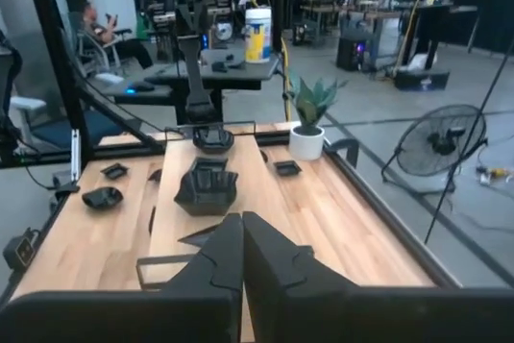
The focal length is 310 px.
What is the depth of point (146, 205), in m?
0.747
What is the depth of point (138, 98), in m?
1.344
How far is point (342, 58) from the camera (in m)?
4.900
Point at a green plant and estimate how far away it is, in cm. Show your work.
Location: (314, 101)
Opposite edges: (308, 132), (317, 81)
Span in the image = √((317 - 308)² + (132 - 81)²) = 52 px
Actual span ≈ 14.1 cm
Depth = focal length · actual span / span in the image = 310 · 14.1 / 52 = 84.1 cm
